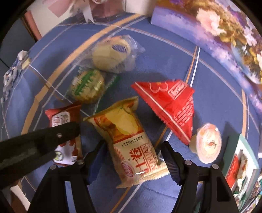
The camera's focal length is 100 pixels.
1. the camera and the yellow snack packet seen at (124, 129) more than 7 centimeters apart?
yes
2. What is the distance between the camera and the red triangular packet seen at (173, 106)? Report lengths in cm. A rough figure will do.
8 centimeters
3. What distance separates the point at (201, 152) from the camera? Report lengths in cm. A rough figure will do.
9 centimeters
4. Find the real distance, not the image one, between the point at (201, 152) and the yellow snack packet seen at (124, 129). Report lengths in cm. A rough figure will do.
9 centimeters
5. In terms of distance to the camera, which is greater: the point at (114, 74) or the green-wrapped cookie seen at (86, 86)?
the point at (114, 74)
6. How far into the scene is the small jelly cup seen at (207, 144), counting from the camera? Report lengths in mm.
88 millimeters
